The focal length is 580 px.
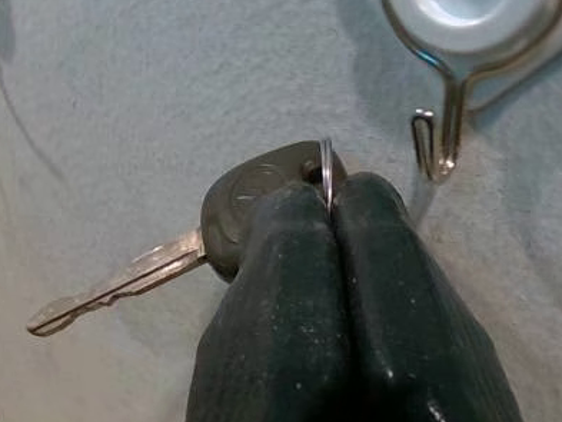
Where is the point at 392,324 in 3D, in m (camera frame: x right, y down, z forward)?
(0.012, 0.012, 0.062)

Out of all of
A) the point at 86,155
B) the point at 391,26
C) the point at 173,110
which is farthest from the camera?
the point at 86,155

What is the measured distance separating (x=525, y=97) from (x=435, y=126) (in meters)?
0.02

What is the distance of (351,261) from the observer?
0.07m

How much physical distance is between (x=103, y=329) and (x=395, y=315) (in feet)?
0.80

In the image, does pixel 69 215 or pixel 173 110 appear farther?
pixel 69 215

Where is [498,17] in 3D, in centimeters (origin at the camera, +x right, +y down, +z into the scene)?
(3.9, -3.5, 10.1)

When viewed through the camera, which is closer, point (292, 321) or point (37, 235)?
point (292, 321)

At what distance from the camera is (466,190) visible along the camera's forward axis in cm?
12.9

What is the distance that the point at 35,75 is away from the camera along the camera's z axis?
0.781ft

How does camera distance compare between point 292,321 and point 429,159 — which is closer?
point 292,321

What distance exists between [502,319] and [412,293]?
8.3 centimetres

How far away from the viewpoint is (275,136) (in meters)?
0.16

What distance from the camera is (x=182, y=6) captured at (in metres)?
0.17

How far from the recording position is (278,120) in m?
0.16

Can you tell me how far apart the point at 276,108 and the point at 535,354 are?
0.291 feet

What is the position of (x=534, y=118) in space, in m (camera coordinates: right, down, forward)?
(0.050, -0.019, 0.113)

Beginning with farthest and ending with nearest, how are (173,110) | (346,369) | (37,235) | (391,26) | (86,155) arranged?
(37,235) → (86,155) → (173,110) → (391,26) → (346,369)

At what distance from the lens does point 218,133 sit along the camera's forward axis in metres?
0.18

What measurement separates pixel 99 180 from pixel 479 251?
158 millimetres

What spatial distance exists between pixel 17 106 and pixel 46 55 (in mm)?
44

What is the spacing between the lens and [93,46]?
7.97 inches

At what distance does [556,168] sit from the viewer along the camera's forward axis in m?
0.11
